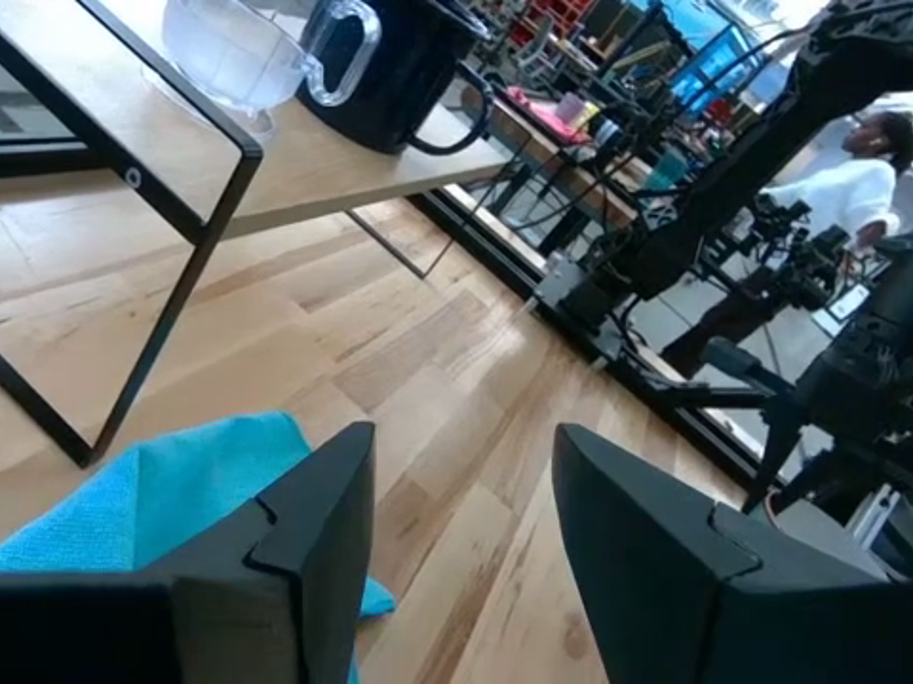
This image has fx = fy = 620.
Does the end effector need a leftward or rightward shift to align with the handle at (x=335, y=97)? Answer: left
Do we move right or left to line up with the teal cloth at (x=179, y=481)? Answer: left
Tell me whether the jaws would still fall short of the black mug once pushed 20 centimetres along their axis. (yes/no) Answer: yes
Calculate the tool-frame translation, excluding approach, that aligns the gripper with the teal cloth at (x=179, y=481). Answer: 12.5 centimetres to the left; 10.5 centimetres down
